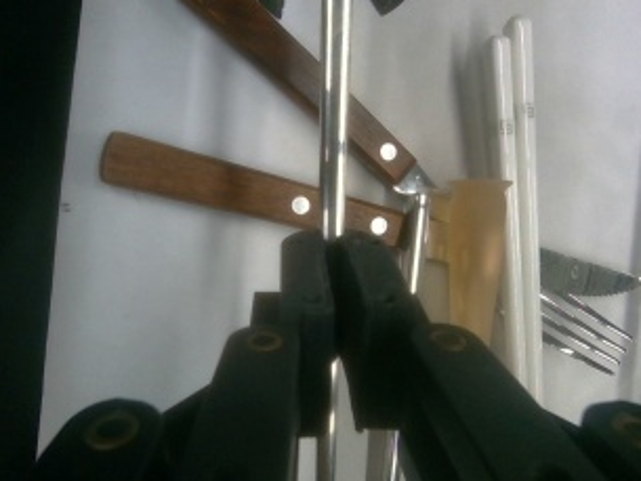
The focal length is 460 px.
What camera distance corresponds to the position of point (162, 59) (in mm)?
142

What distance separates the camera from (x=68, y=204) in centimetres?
13.6

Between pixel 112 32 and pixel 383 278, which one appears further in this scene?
pixel 112 32

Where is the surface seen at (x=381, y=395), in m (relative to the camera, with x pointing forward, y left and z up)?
(0.075, -0.010, -0.025)

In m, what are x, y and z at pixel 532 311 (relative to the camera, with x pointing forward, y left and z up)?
(0.170, -0.076, -0.026)

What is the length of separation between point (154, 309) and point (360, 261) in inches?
3.47

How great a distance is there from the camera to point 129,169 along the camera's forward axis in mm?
131

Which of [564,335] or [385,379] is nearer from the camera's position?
[385,379]

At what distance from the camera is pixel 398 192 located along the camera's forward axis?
0.160m

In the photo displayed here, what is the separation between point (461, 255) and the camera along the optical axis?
15.6 cm

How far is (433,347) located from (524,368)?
0.123m

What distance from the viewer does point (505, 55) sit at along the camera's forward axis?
15.7 cm

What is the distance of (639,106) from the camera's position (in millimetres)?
196

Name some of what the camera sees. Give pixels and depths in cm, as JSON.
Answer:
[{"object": "rod", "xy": [333, 110], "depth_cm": 9.1}]

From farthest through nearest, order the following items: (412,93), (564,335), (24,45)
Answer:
(564,335)
(412,93)
(24,45)

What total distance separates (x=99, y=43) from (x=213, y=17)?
0.036m

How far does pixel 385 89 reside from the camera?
16.4 cm

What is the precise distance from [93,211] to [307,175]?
7.0 cm
